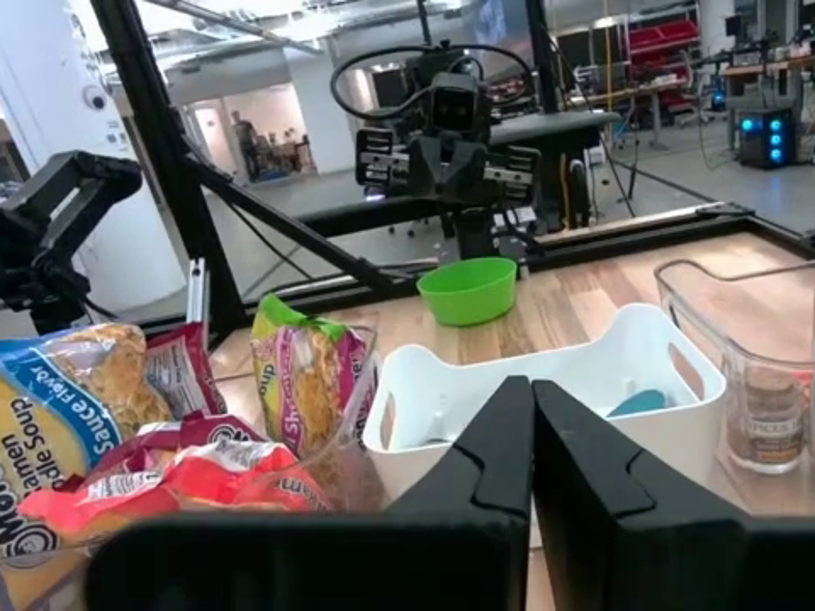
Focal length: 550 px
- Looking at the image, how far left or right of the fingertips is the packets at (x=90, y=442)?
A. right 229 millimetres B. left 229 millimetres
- B
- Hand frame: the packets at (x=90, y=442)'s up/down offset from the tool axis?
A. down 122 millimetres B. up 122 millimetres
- A
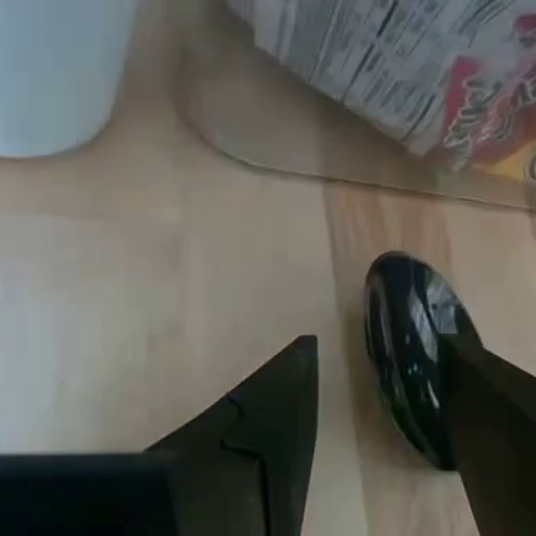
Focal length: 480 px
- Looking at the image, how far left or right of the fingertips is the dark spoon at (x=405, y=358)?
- Right 5 millimetres.
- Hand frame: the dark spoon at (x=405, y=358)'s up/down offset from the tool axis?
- Down 3 millimetres.
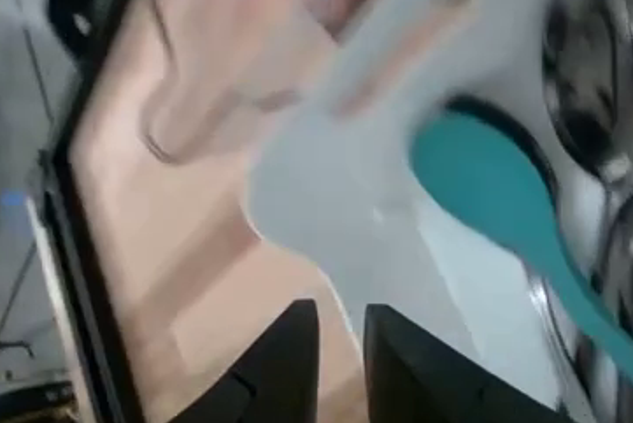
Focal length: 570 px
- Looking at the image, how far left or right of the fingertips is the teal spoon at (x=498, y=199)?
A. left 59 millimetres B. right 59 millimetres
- B
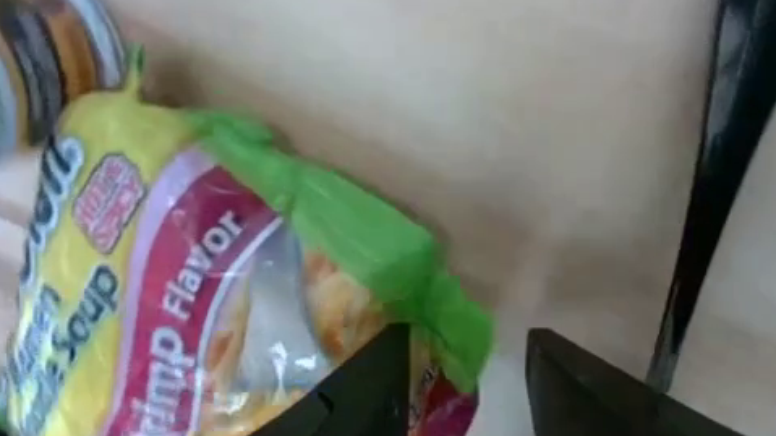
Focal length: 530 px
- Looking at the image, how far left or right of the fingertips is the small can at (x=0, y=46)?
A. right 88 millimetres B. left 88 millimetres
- B
